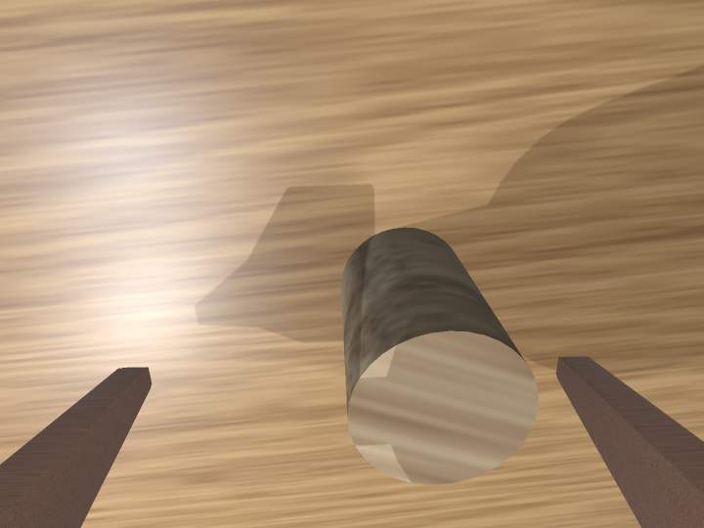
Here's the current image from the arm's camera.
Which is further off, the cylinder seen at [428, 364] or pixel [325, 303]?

pixel [325, 303]

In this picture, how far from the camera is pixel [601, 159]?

124 millimetres

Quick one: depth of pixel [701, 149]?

124 millimetres

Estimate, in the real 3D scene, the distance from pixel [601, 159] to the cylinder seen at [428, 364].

80 millimetres

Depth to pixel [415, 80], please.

115 millimetres

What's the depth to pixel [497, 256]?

134 millimetres

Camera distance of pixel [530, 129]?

120 millimetres

